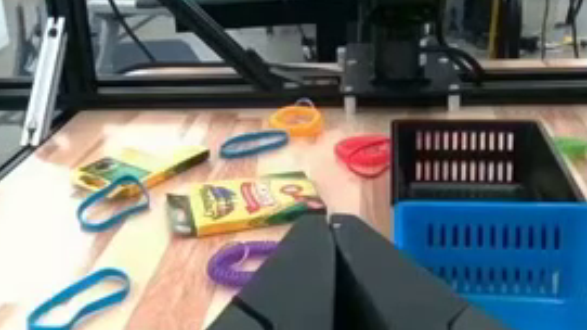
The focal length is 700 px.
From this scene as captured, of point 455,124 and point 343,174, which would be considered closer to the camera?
point 455,124

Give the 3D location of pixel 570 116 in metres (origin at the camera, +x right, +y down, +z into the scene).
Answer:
(0.271, -0.049, 0.701)

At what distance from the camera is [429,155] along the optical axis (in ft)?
1.836

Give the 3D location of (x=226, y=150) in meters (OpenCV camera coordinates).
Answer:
(-0.063, -0.014, 0.657)

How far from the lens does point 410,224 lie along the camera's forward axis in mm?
420

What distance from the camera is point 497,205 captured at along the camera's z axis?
0.414 m

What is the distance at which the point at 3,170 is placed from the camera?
0.638 m

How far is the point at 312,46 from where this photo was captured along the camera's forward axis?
1.156 m

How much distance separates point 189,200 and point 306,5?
63.5 centimetres

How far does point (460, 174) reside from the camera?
562 mm

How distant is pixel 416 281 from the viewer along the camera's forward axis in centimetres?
8.2

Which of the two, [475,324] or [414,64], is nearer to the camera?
[475,324]

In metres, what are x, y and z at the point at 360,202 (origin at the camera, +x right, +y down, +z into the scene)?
(0.051, 0.029, 0.551)

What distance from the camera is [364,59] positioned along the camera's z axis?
2.665 feet

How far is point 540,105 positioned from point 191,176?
375mm

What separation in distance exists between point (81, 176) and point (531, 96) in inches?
18.21

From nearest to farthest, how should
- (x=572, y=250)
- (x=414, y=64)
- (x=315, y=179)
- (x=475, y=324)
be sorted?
(x=475, y=324)
(x=572, y=250)
(x=315, y=179)
(x=414, y=64)

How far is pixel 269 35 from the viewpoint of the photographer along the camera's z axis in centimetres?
114.5

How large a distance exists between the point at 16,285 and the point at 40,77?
1.072ft

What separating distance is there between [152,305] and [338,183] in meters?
0.208

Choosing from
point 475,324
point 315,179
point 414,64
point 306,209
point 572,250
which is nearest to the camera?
point 475,324

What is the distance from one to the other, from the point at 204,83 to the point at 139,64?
141mm

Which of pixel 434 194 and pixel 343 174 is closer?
pixel 434 194
